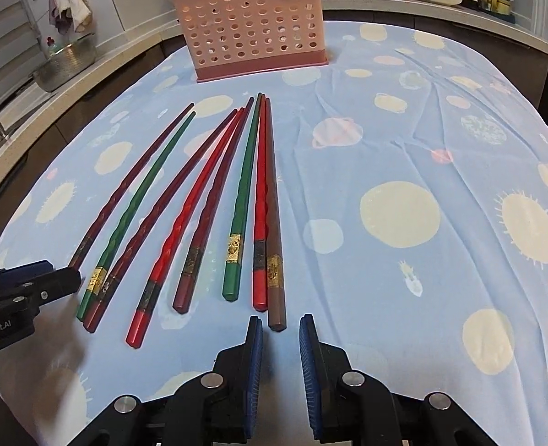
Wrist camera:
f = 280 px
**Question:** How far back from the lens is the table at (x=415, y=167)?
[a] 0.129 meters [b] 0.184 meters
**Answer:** b

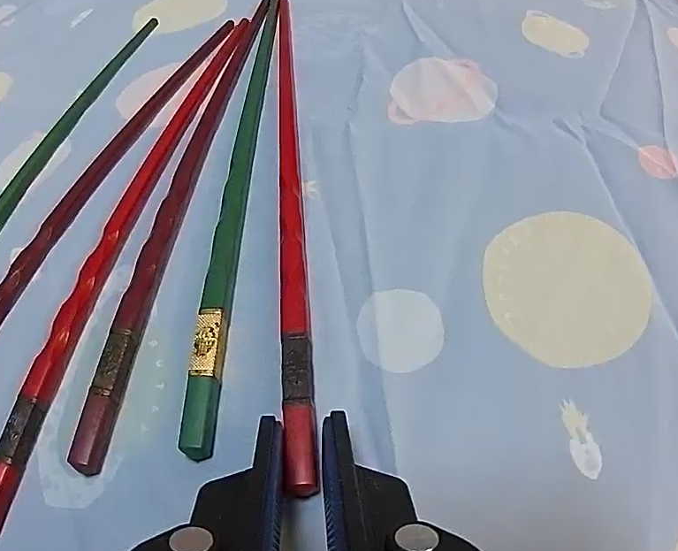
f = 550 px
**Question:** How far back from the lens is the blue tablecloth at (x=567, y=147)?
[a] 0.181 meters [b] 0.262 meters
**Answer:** a

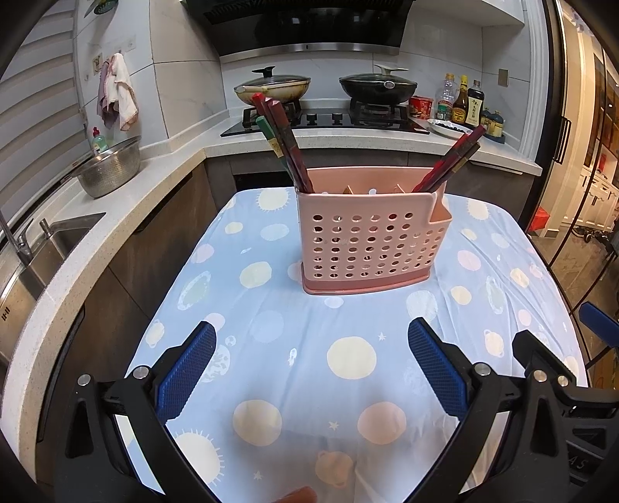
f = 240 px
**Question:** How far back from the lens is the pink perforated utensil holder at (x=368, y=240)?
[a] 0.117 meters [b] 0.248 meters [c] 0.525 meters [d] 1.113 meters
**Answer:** b

